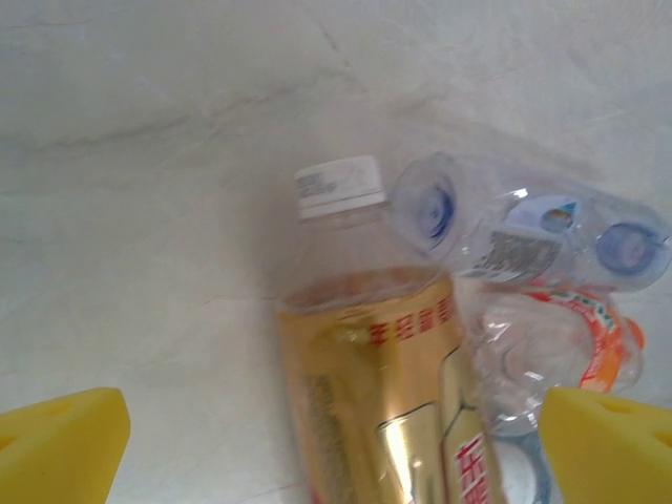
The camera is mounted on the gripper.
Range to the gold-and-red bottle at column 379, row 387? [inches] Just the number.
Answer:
4.7
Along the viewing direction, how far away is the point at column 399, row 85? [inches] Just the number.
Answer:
7.9
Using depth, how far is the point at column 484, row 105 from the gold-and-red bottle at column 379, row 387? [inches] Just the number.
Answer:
7.0
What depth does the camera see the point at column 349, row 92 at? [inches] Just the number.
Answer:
7.3
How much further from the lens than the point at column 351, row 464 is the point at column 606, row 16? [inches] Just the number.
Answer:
6.4
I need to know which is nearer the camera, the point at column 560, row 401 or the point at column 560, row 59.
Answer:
point at column 560, row 401
